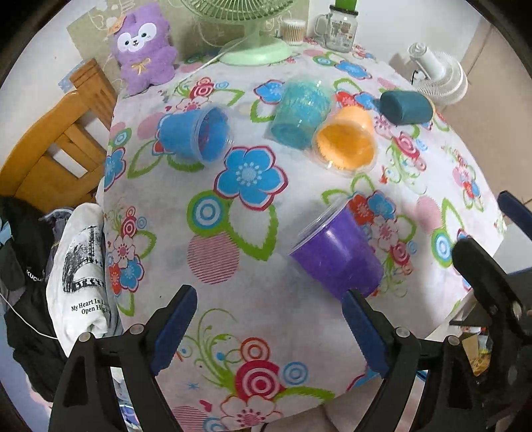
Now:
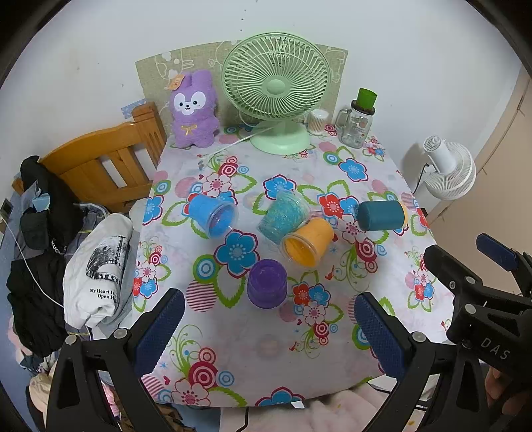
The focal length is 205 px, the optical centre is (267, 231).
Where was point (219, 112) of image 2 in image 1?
[174, 44]
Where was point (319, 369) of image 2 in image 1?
[412, 309]
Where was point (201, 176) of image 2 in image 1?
[169, 107]
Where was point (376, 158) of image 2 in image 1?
[370, 60]
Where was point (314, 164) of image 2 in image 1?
[307, 67]
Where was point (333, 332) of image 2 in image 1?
[413, 253]
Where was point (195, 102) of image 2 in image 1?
[143, 34]
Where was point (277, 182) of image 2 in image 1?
[271, 86]
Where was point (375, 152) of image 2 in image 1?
[365, 56]
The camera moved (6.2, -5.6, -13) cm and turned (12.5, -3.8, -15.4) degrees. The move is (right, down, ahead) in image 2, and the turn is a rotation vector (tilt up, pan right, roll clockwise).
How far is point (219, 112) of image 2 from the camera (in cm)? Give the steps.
In image 1: (174, 44)
Lens distortion: too large to triangulate
Estimated depth ≈ 53.7 cm
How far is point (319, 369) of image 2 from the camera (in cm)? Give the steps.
In image 1: (412, 309)
Lens distortion: too large to triangulate
Estimated depth ≈ 27.6 cm
